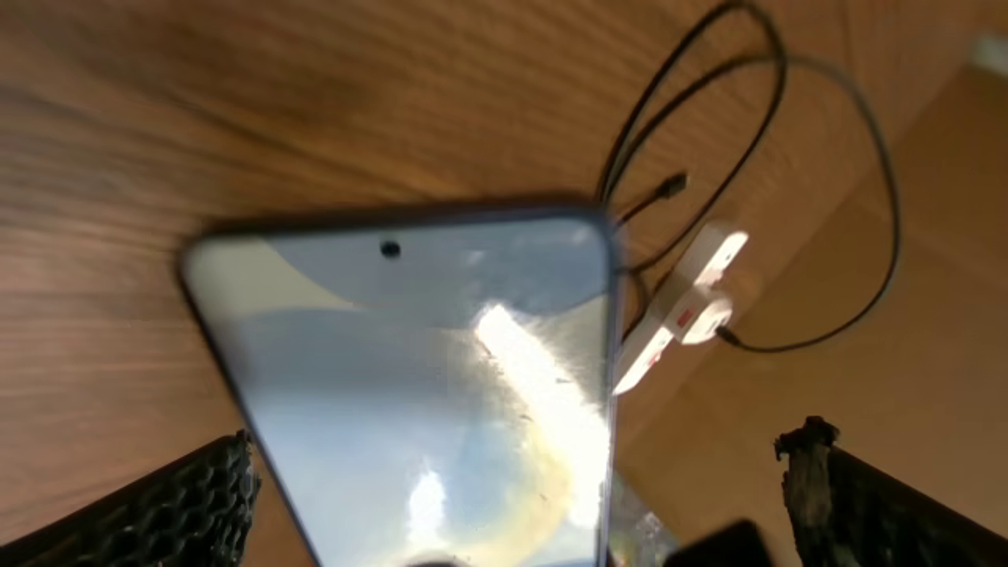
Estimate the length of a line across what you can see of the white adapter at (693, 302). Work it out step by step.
Physical span ≈ 19.8 cm
Edges: (632, 386), (744, 234)
Span in pixels = √((744 - 632)² + (386 - 234)²) = 189 px
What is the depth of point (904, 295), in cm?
69.7
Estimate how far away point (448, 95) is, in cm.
19.7
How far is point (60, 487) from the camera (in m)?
0.200
